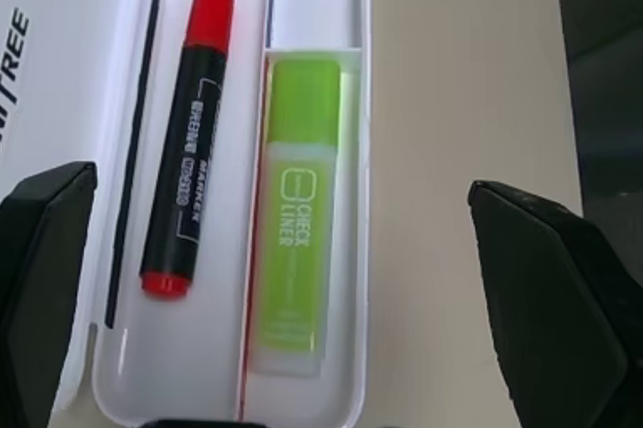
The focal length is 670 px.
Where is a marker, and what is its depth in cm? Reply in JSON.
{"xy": [173, 239], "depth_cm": 22.5}
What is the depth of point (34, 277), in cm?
9.0
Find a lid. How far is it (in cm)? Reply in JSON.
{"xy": [5, 59], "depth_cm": 21.3}
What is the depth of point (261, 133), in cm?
24.1
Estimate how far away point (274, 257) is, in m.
0.221
